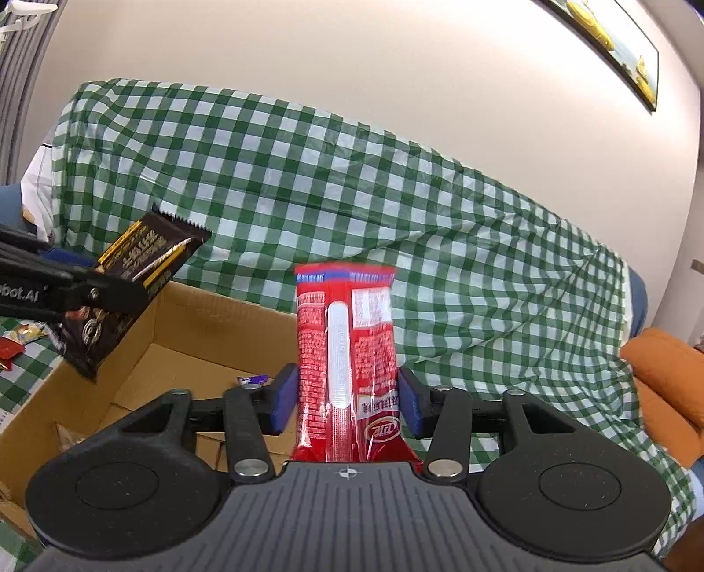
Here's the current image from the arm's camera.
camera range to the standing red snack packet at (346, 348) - 146mm
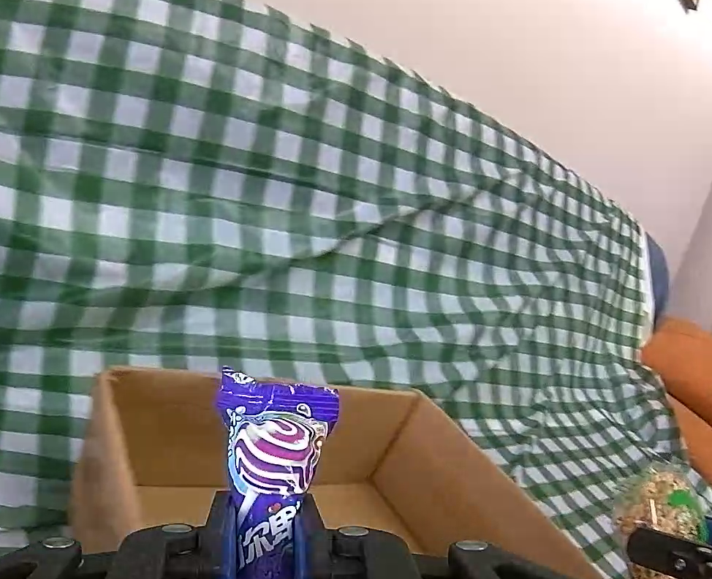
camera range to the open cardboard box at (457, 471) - 417mm
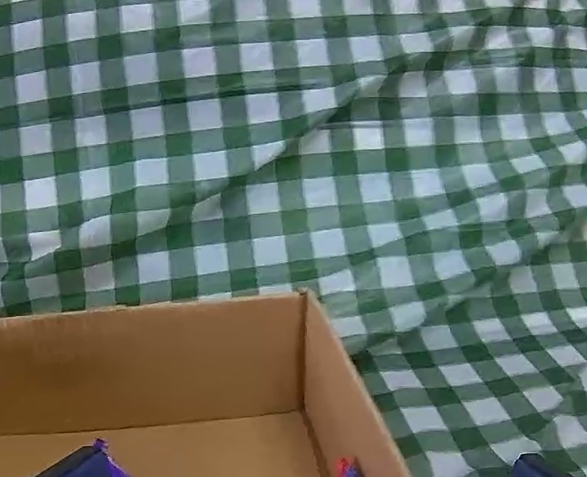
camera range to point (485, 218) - 621mm
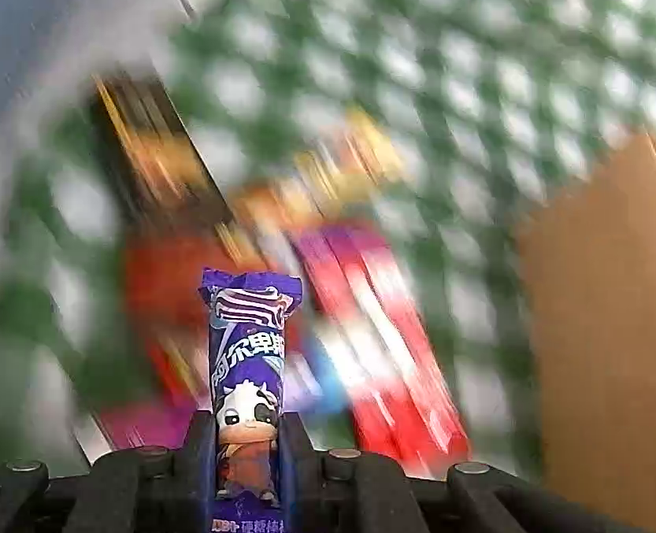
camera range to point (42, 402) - 183mm
